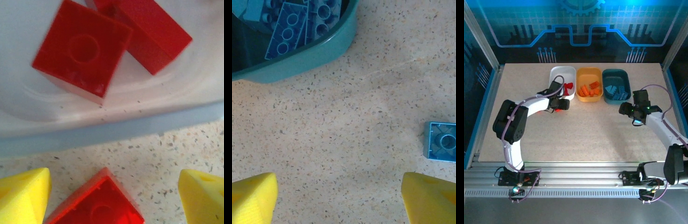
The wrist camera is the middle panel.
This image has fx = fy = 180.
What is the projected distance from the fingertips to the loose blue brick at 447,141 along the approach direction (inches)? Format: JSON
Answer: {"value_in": 2.4}
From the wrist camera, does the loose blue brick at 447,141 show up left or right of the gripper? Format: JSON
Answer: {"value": "right"}
